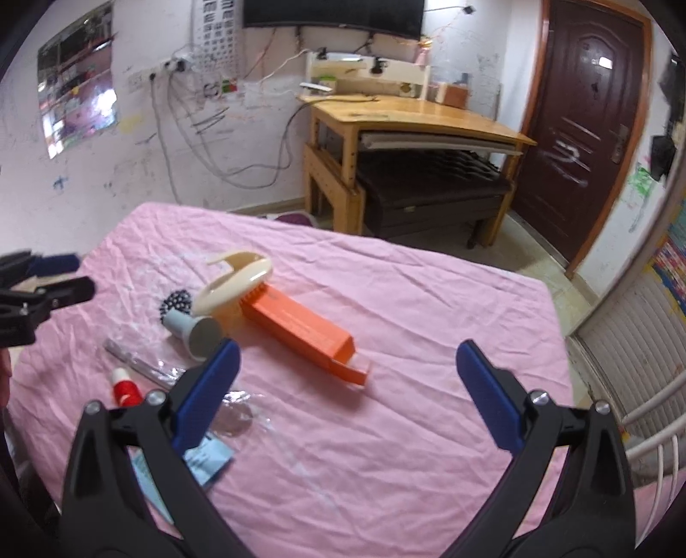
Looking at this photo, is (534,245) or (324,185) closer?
(324,185)

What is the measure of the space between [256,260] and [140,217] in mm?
255

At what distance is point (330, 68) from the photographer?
103.3 cm

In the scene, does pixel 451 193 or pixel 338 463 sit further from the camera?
pixel 451 193

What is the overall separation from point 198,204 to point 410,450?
155.9 cm

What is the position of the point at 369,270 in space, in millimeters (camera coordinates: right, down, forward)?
(20, -1, 241)

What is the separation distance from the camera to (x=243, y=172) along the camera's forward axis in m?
1.302

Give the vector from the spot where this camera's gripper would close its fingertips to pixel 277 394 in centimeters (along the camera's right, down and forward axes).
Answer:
(-4.7, 4.4, 2.6)

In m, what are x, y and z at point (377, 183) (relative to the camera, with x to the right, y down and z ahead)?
(0.112, -0.328, 0.951)

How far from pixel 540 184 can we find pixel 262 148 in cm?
187.8

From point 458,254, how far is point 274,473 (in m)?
1.484

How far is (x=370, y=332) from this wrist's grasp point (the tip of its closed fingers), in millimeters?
69

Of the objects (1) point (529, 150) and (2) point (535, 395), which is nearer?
(2) point (535, 395)

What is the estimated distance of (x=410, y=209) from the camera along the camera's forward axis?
984mm

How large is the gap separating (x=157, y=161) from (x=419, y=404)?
1522mm

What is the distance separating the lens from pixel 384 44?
3.444 feet

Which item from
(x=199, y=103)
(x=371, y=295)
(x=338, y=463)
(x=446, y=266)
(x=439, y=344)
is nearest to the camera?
(x=338, y=463)

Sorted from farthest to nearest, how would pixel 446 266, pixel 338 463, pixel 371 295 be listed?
pixel 446 266 → pixel 371 295 → pixel 338 463

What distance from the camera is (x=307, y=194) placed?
1479 mm

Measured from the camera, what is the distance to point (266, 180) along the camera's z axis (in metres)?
1.385

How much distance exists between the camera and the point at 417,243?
1450mm

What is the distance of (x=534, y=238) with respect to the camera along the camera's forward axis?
5.373ft

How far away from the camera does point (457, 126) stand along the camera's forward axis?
85.9cm

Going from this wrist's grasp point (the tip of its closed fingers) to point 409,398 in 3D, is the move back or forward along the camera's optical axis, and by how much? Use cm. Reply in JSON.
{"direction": "forward", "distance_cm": 3.0}

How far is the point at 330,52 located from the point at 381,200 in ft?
2.931

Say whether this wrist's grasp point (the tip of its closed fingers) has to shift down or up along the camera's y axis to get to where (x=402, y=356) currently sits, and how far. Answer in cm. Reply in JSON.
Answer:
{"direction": "down", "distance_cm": 2.5}

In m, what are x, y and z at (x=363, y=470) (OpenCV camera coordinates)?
(0.010, 0.118, 0.124)
